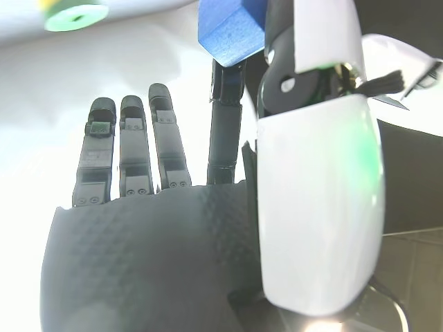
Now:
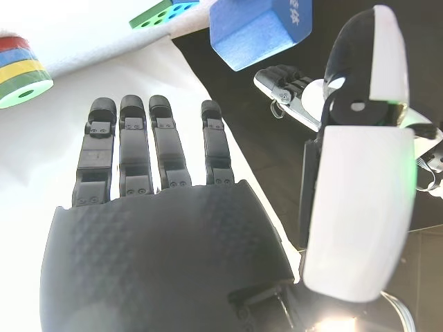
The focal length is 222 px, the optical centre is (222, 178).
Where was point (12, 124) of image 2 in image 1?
[41, 66]
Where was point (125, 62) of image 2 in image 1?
[157, 21]
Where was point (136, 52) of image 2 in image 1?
[168, 13]
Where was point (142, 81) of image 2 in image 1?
[172, 43]
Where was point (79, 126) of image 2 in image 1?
[108, 77]
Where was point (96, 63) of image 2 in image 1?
[128, 18]
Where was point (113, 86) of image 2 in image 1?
[143, 43]
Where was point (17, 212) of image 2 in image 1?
[38, 155]
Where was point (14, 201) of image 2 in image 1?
[37, 143]
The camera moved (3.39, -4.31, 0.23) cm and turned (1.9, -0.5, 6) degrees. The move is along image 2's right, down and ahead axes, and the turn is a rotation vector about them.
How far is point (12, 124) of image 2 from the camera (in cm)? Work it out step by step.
Same point in image 1: (41, 66)
Lens distortion: too large to triangulate
Depth ~ 29.7 cm
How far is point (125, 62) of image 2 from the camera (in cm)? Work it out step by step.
Same point in image 1: (157, 21)
Lens distortion: too large to triangulate
Depth ~ 38.0 cm
